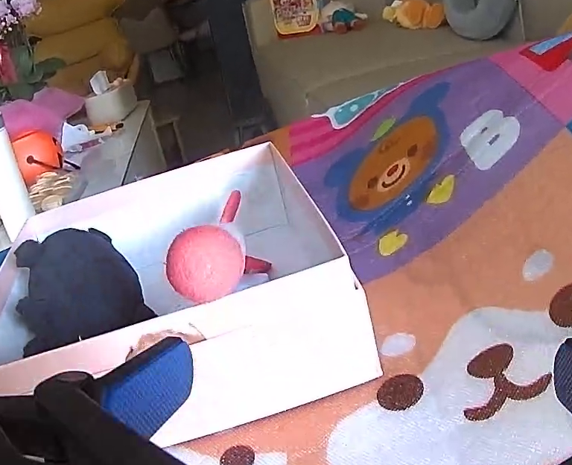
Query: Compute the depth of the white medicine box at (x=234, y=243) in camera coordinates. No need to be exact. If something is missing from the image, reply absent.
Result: absent
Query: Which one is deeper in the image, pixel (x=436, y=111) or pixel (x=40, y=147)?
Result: pixel (x=40, y=147)
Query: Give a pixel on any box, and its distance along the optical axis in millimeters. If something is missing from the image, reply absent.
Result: (x=290, y=326), 232mm
